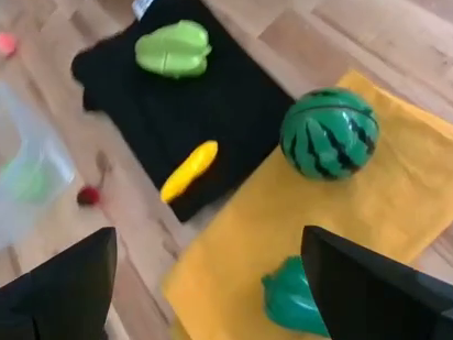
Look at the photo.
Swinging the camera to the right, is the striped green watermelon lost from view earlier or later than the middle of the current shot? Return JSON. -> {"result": "later"}
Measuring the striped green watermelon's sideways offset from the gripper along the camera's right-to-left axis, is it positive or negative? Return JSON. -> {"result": "negative"}
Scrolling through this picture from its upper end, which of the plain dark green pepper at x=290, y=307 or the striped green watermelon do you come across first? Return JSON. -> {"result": "the striped green watermelon"}
